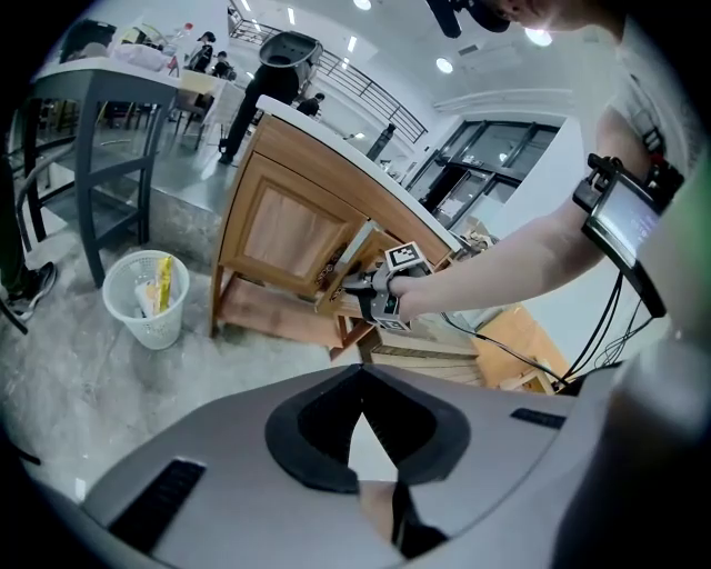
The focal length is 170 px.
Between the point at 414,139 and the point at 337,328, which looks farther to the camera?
the point at 414,139

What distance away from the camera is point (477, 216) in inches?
111.40

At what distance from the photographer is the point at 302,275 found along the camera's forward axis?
44.3 cm

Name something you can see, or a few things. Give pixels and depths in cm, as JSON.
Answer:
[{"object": "ajar door", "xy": [347, 259], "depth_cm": 43.5}]

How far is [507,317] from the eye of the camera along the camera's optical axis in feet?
5.602

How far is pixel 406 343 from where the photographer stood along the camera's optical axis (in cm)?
98.8

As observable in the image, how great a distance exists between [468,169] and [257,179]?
482.0 centimetres

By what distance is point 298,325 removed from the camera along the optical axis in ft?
2.339

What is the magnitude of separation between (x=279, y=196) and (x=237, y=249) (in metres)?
0.170

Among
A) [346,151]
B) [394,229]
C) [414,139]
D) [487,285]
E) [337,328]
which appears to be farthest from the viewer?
[414,139]

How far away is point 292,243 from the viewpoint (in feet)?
1.250

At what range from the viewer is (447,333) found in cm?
151.4

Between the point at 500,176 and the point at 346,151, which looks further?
the point at 500,176

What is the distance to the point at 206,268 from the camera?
70.1cm

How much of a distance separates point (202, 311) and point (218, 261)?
1.403ft

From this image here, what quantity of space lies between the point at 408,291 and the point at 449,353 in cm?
134.9

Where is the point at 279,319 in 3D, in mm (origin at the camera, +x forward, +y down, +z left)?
(671, 152, 337)

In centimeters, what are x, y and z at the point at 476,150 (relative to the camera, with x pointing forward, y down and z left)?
(307.2, -341.1, -300.1)
